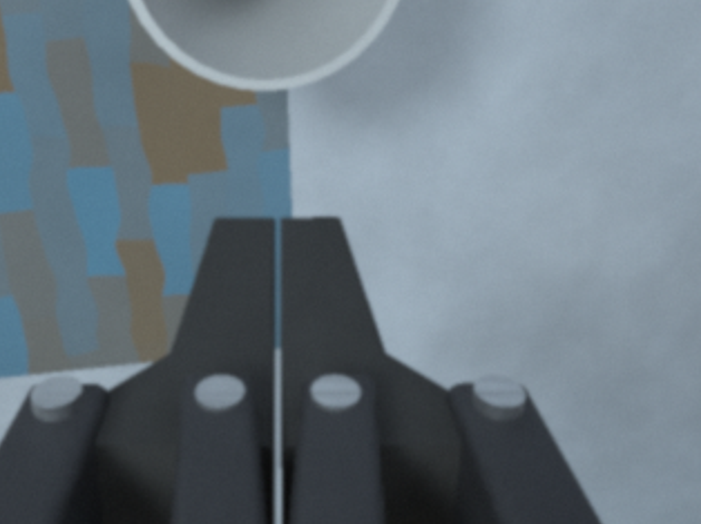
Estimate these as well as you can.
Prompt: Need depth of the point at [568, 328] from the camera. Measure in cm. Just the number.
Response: 38.6

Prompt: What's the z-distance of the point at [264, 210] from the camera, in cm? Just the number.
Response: 31.4

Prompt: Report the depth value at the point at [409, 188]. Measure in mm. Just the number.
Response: 324

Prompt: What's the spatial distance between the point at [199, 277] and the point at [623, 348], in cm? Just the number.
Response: 35.3

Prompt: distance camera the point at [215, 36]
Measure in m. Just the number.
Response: 0.205

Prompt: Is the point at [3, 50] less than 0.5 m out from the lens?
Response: Yes

